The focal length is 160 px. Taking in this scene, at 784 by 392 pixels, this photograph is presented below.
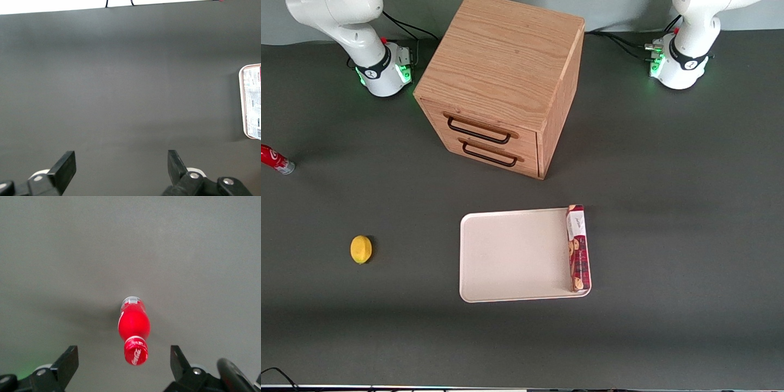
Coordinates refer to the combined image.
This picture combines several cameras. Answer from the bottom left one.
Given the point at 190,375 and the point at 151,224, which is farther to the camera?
the point at 151,224

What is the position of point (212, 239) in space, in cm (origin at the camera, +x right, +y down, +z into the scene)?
(16.8, -11.3, 32.5)

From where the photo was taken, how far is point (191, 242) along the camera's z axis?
325 mm

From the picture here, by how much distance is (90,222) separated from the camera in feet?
1.018

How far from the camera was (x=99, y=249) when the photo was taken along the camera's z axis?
12.64 inches

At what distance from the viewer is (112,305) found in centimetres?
34.4

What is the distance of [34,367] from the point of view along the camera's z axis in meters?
0.366

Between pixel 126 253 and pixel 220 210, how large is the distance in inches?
8.22

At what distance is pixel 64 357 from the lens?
0.119 m

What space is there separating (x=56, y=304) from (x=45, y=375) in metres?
0.268

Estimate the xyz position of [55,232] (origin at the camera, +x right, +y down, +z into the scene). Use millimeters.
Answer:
(-154, -124, 311)

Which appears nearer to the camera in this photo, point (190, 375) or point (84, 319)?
point (190, 375)

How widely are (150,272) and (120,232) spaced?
103 millimetres

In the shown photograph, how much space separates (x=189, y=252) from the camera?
0.329 metres

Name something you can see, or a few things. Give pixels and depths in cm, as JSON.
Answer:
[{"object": "bottle", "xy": [134, 332], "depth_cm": 19.2}]

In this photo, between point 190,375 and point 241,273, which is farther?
point 241,273

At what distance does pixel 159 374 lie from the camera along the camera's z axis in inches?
15.07

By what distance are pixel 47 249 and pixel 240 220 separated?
0.400 metres
